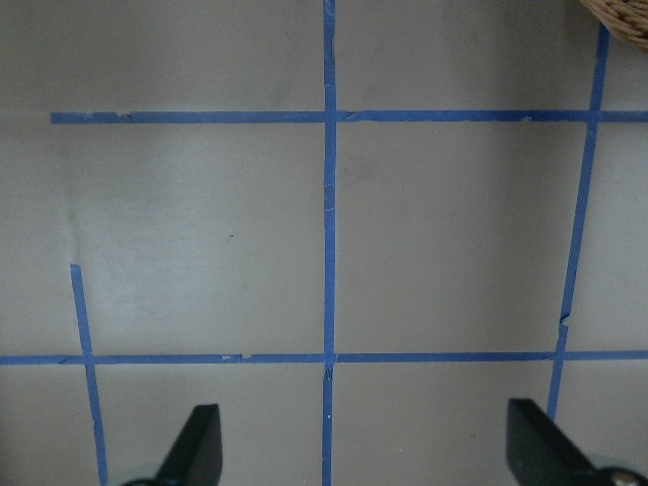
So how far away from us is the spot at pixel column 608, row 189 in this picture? 0.440 meters
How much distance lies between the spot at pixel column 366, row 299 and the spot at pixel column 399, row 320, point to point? 0.041 meters
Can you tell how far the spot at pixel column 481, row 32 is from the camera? 0.402 meters
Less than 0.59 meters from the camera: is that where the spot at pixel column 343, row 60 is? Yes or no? yes
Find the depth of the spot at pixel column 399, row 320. 0.472 meters
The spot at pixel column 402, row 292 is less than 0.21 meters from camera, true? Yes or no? no
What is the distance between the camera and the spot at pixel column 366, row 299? 0.465 meters
